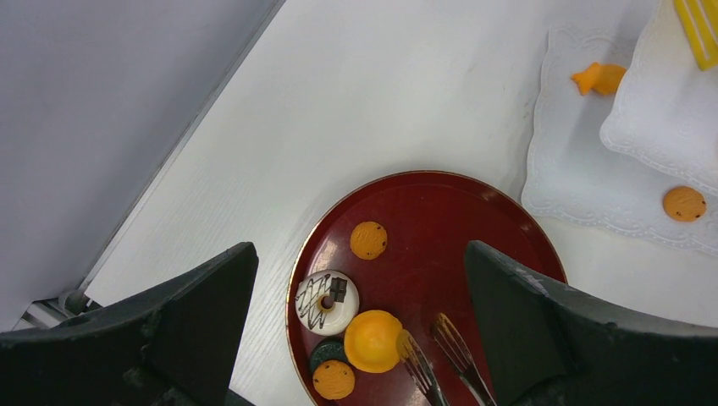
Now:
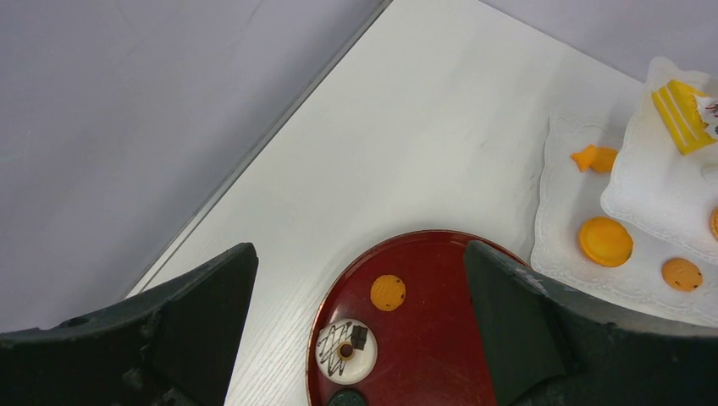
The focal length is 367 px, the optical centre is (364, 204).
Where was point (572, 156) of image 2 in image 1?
[573, 77]
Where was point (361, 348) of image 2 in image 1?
[341, 300]
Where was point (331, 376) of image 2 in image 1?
[312, 329]
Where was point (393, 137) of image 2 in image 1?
[369, 66]
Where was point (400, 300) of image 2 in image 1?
[382, 248]
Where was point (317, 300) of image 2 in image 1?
[295, 252]
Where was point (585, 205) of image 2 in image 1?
[583, 133]
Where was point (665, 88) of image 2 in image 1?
out of view
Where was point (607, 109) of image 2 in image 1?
[617, 17]
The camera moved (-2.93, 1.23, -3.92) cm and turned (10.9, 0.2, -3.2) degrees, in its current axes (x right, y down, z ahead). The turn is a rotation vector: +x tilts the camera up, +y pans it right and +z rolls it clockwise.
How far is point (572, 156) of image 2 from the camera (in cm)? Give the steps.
Same point in image 1: (573, 77)
Lens distortion: small
Without the rotation = (573, 77) rotated by (-10.9, -0.2, 3.2) degrees = (567, 162)
Disparity in y = 162 - 156 = 6 px, too small to triangulate
Depth by eye ~ 50.5 cm
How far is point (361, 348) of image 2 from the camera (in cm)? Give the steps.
Same point in image 1: (341, 300)
Lens distortion: small
Without the rotation = (341, 300) rotated by (-10.9, -0.2, 3.2) degrees = (330, 378)
Disparity in x = 330 - 361 = -31 px
Pixels from centre = 330 - 364 = -34 px
Depth = (focal length * move right - pixels from centre * move ahead) / disparity = (367 * (-2.93) - (-34) * (-3.92)) / (-31) = (-1075.31 - 133.28) / (-31) = -1208.59 / (-31) = 39.0 cm
